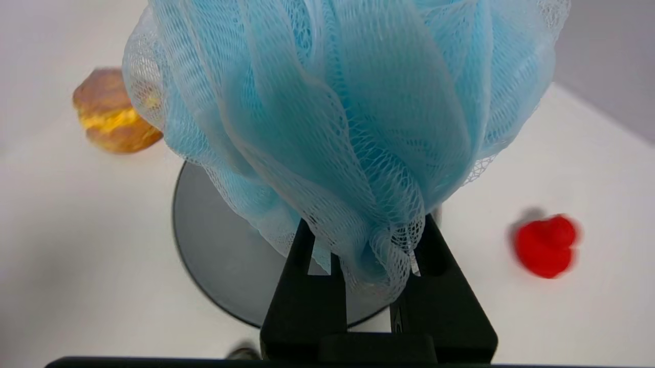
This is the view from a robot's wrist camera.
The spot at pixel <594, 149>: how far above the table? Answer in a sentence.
Its height is 0.0 inches.
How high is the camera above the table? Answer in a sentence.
It's 11.4 inches up.
